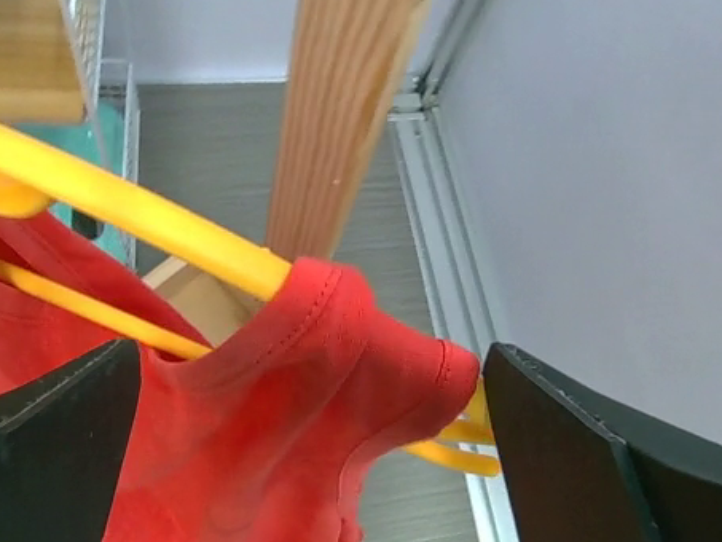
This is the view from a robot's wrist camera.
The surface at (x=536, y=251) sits 25.0 in from the camera.
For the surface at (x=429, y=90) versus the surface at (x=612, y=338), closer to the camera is the surface at (x=612, y=338).
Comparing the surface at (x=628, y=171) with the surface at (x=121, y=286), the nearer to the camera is the surface at (x=121, y=286).
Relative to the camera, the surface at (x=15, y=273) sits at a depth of 6.1 in.
